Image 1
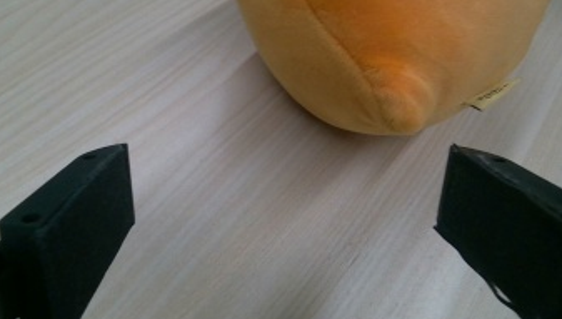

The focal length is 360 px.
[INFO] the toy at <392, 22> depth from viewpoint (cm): 11.7
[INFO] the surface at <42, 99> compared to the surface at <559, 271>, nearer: surface at <559, 271>
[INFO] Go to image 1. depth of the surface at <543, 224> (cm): 7.0
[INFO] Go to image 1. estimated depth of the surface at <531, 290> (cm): 7.3
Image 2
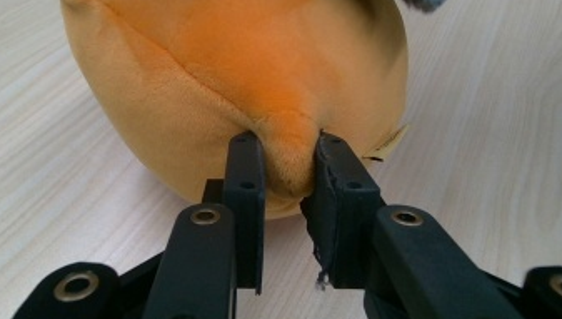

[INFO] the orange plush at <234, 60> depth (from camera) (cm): 11.6
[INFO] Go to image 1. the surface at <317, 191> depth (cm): 16.6
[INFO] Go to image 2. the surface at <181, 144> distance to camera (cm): 11.2
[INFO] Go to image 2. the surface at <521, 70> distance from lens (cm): 24.9
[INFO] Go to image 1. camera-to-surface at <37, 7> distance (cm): 19.7
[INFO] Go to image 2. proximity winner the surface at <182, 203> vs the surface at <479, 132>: surface at <182, 203>
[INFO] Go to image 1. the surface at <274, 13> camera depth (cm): 13.6
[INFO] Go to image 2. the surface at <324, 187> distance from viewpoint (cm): 8.7
